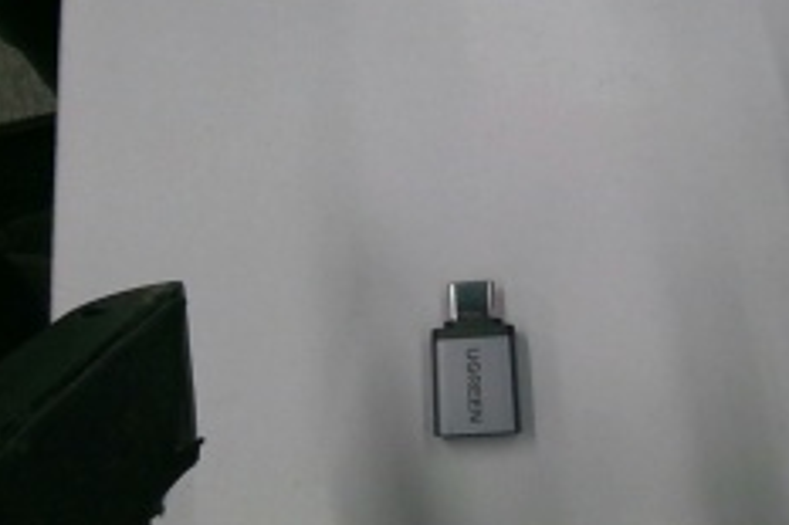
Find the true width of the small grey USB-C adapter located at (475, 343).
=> Probably around 1.3 centimeters.
